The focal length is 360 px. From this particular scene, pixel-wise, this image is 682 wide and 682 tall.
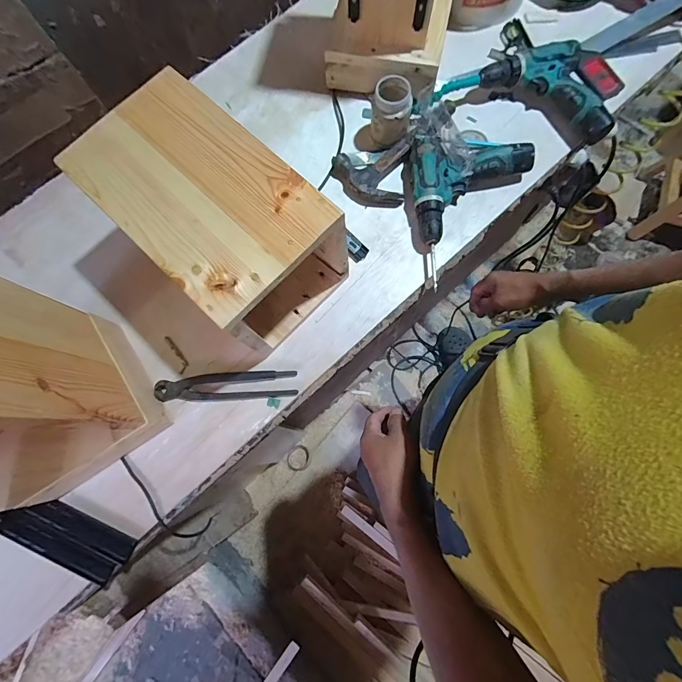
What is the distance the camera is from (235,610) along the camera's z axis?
0.89m

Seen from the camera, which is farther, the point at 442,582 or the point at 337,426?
the point at 337,426

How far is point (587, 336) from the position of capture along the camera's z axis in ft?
0.87

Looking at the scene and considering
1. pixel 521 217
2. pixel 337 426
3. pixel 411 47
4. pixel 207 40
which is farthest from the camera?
pixel 521 217

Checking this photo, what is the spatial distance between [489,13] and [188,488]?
1015mm

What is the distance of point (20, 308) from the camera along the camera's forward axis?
0.40m

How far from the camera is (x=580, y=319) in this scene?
29.2 centimetres

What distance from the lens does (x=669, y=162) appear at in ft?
4.56

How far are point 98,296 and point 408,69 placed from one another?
2.156ft

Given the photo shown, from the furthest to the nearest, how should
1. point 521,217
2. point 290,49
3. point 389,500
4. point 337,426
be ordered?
point 521,217 → point 337,426 → point 290,49 → point 389,500

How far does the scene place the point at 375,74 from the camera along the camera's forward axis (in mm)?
642

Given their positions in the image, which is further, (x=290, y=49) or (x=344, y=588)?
(x=344, y=588)

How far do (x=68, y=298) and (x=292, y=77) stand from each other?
639 millimetres

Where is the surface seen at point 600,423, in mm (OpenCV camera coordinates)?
(144, 46, 201)

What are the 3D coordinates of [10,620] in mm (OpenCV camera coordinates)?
(-476, 401, 520)

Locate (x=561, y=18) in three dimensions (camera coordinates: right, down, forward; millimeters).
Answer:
(439, -644, 722)

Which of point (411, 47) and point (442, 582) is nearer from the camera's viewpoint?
point (442, 582)

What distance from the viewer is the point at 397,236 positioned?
62.7 cm

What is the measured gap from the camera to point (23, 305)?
40.7 cm

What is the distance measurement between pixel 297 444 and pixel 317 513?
0.23m

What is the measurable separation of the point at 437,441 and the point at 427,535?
9.6cm

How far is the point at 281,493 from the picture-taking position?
1.22 metres

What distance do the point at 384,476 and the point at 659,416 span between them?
0.956ft
